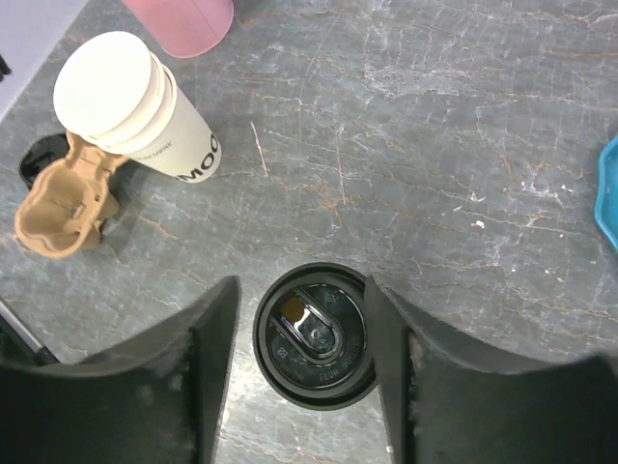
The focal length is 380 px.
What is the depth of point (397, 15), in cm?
40.1
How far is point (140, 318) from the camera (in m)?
0.395
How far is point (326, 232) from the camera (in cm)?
36.5
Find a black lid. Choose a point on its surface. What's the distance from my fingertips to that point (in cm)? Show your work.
Where the fingertips would meet: at (302, 285), depth ≈ 14.9 cm
Black lid: at (310, 333), depth ≈ 22.5 cm
Forward = object depth − fingertip depth = 22.5 − 14.9 = 7.6 cm
Right of the fingertips ≈ 0.4 cm
Down from the fingertips ≈ 3.9 cm
Straight-line distance = √(forward² + right² + down²) = √(7.6² + 0.4² + 3.9²) = 8.6 cm
